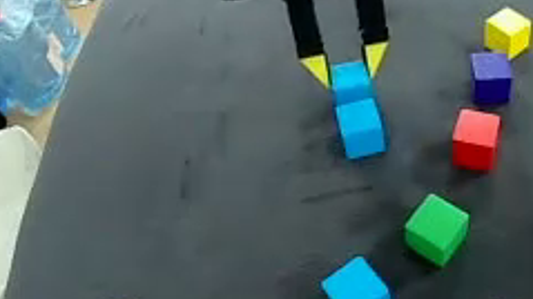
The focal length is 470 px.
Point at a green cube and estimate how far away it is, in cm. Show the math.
Location: (438, 224)
Edge pixels: (419, 254), (451, 206)
Size in pixels = √((451 − 419)² + (254 − 206)²) = 58 px
Physical size ≈ 3.7 cm
Distance from the camera = focal length × physical size / size in pixels = 470 × 3.7 / 58 = 30.0 cm
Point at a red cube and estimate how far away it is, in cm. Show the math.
Location: (478, 132)
Edge pixels: (470, 167), (480, 112)
Size in pixels = √((480 − 470)² + (167 − 112)²) = 56 px
Physical size ≈ 4.0 cm
Distance from the camera = focal length × physical size / size in pixels = 470 × 4.0 / 56 = 33.6 cm
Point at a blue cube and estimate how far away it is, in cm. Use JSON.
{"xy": [353, 288], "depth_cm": 26.9}
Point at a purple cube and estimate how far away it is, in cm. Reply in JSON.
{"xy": [493, 72], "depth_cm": 34.7}
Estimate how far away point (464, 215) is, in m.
0.28
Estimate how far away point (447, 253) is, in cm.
28.0
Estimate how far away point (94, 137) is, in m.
0.45
